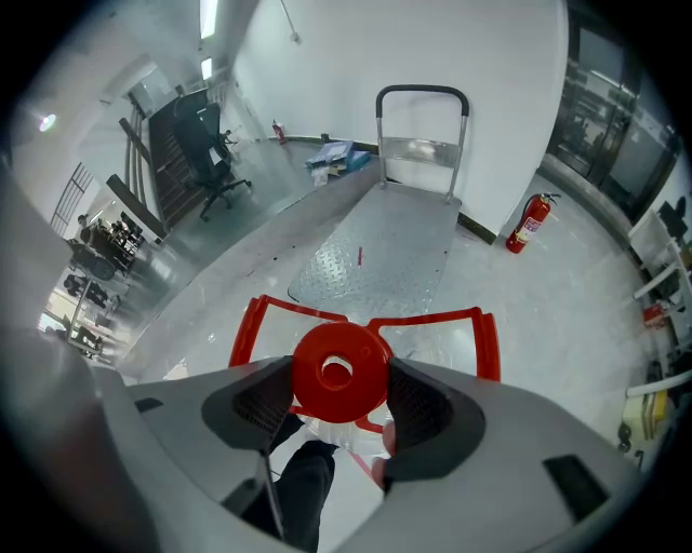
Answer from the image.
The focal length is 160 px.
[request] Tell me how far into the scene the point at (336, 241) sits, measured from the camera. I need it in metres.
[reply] approx. 0.887 metres
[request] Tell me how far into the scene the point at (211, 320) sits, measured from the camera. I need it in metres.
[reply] approx. 1.027 metres
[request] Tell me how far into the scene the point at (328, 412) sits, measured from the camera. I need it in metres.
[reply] approx. 0.081 metres
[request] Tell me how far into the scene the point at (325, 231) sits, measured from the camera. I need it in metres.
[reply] approx. 1.238 metres
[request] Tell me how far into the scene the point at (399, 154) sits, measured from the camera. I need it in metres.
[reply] approx. 0.842 metres
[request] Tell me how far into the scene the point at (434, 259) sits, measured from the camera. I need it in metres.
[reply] approx. 0.720 metres
